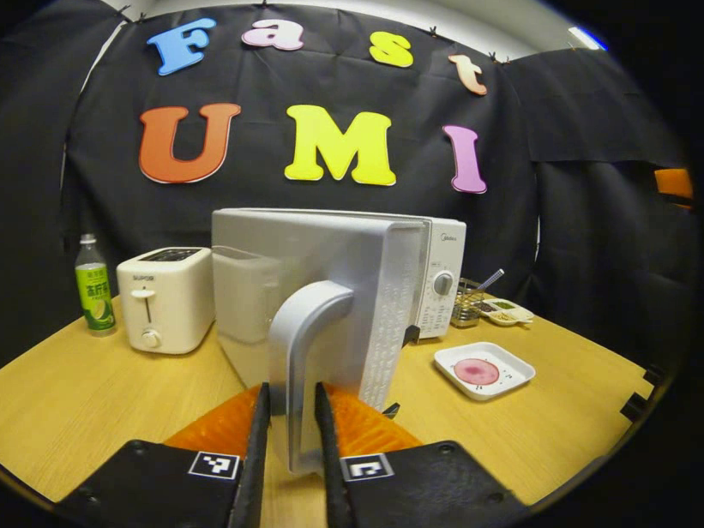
- By what amount is the spot at pixel 124,89 deeper than the spot at pixel 443,368?
- 95 mm
- By what amount is the spot at pixel 307,339 deeper than the spot at pixel 380,436?
- 31 mm
- By what amount is the spot at pixel 238,81 deeper than the spot at pixel 382,353?
- 490 mm
- How much distance separates the camera from the spot at pixel 382,370?
- 136 mm
- What's the straight distance from the spot at pixel 382,370 over to the spot at pixel 307,339?
- 49 mm
- Work out how far the spot at pixel 380,436 is from the spot at pixel 443,368.
- 323 mm
